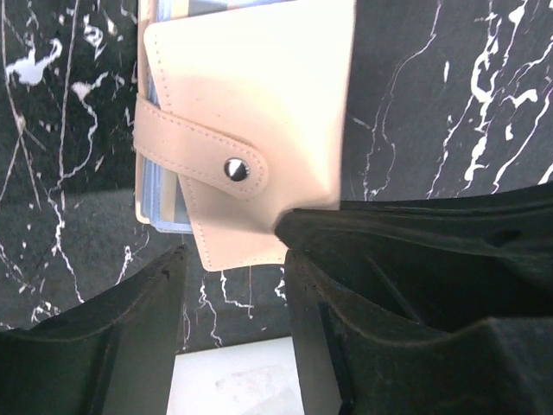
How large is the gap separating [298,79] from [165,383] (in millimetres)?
109

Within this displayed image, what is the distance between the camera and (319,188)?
0.488 feet

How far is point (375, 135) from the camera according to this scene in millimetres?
198

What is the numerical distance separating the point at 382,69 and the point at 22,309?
0.213 meters

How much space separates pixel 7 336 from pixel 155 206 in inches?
4.71

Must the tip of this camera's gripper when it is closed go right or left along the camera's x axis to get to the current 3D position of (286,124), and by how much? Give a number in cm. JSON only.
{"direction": "right", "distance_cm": 2.1}

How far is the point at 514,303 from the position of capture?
0.363 ft

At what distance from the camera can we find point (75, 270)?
0.581 feet

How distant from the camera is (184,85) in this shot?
0.419 ft

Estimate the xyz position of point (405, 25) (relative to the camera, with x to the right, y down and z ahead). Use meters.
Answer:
(0.057, -0.080, 0.171)

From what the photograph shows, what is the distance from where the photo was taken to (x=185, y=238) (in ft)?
0.625

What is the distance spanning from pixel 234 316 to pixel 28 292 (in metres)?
0.119

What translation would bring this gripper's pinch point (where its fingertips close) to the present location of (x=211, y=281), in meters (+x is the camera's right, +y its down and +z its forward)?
(-0.021, 0.024, 0.065)

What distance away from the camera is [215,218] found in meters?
0.156

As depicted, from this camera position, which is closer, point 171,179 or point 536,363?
point 536,363

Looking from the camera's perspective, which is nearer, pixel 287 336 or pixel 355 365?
pixel 355 365

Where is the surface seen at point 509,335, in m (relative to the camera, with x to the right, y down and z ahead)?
(0.021, 0.011, 0.035)

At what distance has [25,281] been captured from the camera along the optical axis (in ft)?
0.559

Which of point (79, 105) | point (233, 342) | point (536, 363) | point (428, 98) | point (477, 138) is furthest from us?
point (233, 342)

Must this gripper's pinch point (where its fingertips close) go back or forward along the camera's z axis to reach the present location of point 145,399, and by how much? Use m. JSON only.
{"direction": "back", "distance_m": 0.063}

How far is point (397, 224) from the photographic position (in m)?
0.130

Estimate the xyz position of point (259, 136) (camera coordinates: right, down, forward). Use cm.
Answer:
(-0.6, -2.6, 13.8)

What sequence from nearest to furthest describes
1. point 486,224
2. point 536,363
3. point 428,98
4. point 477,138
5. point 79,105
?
point 536,363
point 486,224
point 79,105
point 428,98
point 477,138

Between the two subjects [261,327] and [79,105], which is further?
[261,327]

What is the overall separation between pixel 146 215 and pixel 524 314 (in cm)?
13.7

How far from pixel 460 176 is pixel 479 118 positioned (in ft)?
0.122

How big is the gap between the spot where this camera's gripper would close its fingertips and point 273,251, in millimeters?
26
